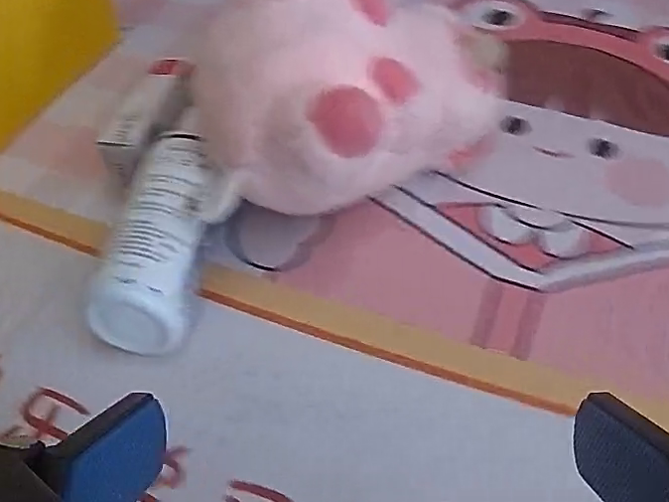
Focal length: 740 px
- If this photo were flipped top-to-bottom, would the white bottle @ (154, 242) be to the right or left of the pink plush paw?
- Left
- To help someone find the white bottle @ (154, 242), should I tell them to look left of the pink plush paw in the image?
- Yes
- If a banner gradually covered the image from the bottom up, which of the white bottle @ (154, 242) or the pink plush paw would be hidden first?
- The white bottle
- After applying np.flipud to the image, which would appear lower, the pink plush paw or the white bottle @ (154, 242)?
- The pink plush paw
